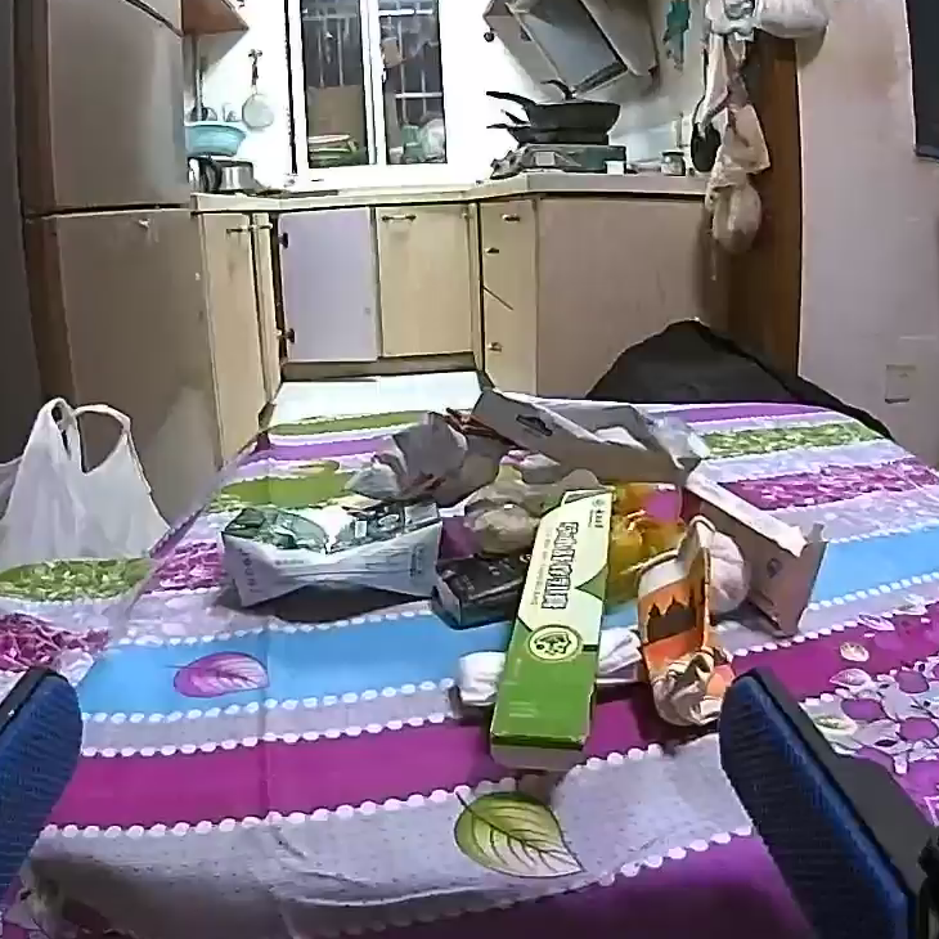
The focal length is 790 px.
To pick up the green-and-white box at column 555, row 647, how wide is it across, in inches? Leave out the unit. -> 1.3
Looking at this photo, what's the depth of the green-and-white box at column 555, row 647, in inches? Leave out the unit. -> 11.8
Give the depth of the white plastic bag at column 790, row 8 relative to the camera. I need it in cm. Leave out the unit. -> 136.9
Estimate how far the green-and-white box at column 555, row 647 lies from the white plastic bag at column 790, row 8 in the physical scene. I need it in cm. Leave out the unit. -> 168.1
